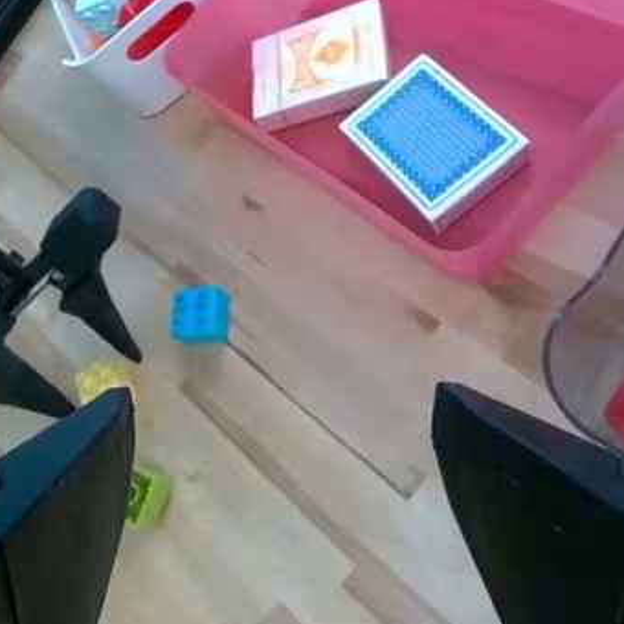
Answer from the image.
> If you spun the picture half a turn, which of the green block at (151,483) or the blue block at (199,301) would sit higher in the frame?
The green block
> Working rightmost-first in the camera view, which should be grasped before the other, the blue block at (199,301) or the blue square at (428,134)?
The blue square
> For someone opposite the camera, to bring the blue block at (199,301) closer to the blue square, should I say move it to your left or right?
Left
> If the gripper shifted slightly right, as seen from its camera, would its distance to the green block at (151,483) become larger or smaller?
Larger
> With a dark bar growing down from the image's top, would the green block at (151,483) stay uncovered longer than the blue square?
Yes
